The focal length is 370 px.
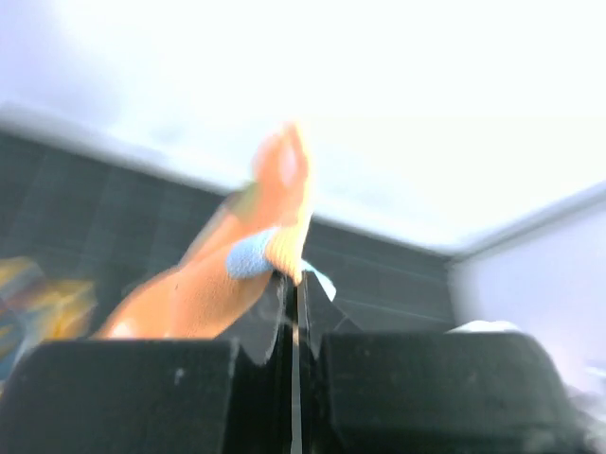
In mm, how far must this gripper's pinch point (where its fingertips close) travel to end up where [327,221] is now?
725

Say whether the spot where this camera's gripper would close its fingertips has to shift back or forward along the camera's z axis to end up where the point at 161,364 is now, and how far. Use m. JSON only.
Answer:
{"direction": "back", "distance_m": 0.117}

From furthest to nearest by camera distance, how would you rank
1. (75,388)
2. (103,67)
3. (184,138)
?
(184,138)
(103,67)
(75,388)

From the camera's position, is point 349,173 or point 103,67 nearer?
point 103,67

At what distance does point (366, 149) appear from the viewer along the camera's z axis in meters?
0.713

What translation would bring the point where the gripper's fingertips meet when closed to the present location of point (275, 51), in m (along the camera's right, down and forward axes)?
(-0.038, -0.274, 0.382)

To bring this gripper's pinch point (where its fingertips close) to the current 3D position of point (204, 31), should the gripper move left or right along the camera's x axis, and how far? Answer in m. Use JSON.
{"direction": "left", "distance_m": 0.132}

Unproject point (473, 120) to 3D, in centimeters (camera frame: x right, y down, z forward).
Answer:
(29.9, -19.1, 64.9)

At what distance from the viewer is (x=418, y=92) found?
1.953ft

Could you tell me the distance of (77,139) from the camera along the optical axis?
665mm

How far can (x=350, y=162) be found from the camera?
0.747 meters

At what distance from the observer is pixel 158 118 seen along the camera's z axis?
64.0 cm

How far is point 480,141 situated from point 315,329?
0.719 metres

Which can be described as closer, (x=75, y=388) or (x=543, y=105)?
(x=75, y=388)

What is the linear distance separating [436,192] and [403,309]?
0.281 m

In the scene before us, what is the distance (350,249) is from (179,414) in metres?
0.848

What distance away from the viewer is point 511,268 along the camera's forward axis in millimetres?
953

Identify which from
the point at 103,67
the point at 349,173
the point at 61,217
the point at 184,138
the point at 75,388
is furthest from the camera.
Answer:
the point at 349,173

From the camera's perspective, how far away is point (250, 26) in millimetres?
499

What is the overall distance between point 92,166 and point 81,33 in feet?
0.765

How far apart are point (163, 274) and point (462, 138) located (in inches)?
23.34

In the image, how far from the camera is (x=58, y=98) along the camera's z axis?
60.1 centimetres

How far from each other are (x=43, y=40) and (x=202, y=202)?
0.348 m

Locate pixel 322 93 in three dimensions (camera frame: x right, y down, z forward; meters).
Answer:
(0.030, -0.218, 0.596)

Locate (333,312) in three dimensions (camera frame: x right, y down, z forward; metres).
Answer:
(0.008, 0.021, 0.095)

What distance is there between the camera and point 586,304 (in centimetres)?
78.7

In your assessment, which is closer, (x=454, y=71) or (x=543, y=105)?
(x=454, y=71)
